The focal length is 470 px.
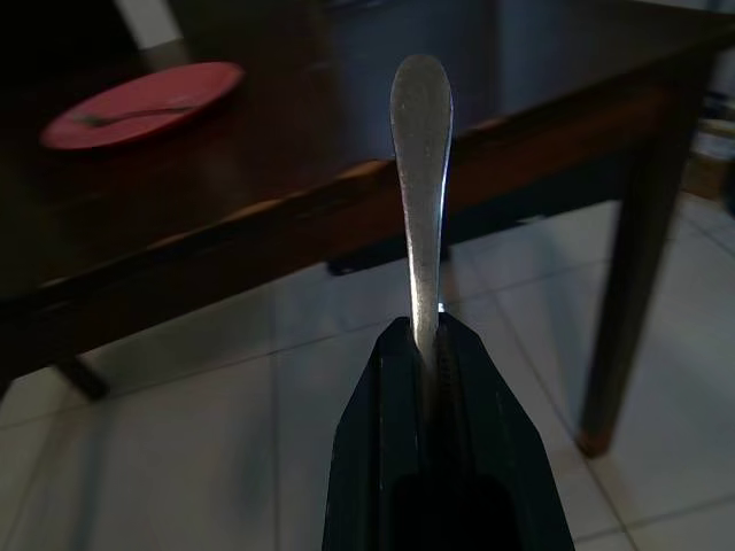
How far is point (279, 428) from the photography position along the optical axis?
0.979 meters

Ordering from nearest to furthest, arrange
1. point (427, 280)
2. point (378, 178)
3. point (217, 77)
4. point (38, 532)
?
point (427, 280), point (378, 178), point (217, 77), point (38, 532)

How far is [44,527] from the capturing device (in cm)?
92.7

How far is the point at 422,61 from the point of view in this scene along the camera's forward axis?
114 millimetres

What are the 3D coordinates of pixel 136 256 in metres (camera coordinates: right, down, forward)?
(-0.140, -0.007, 0.283)

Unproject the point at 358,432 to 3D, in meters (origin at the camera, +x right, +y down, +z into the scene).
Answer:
(-0.001, 0.025, 0.073)

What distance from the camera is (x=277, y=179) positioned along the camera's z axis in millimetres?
309

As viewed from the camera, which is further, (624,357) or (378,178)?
(624,357)

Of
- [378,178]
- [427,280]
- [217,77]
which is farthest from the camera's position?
[217,77]

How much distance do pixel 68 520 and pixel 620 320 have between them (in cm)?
105.7

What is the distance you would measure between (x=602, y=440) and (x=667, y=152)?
1.690 feet

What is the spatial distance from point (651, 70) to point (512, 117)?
0.371 ft

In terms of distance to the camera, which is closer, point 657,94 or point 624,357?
point 657,94

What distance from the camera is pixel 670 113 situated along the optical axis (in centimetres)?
36.6

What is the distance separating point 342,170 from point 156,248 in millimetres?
124

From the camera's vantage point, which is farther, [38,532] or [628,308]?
[38,532]

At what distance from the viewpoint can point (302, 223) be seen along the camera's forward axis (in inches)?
11.95

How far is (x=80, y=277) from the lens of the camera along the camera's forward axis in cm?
28.2

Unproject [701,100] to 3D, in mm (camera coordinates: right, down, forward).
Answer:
(261, -132, 367)

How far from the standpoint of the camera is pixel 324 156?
32.0 centimetres

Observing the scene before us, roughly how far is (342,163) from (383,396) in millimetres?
246

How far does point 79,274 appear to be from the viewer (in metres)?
0.281

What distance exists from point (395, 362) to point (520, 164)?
0.295 m
